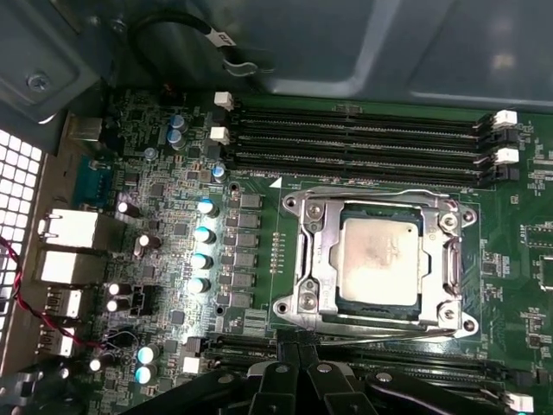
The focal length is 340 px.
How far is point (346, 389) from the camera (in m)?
0.098
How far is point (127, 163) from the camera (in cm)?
19.4
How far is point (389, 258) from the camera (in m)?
0.171
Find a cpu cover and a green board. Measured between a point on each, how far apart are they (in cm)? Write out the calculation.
Cpu cover: at (315, 251), depth ≈ 17.5 cm
Green board: at (172, 172), depth ≈ 19.2 cm
Difference across the image ≈ 8.9 cm
Depth difference = 19.2 - 17.5 = 1.7 cm
Straight-line distance = sqrt(difference across the image^2 + depth difference^2) = sqrt(8.9^2 + 1.7^2) = 9.1 cm
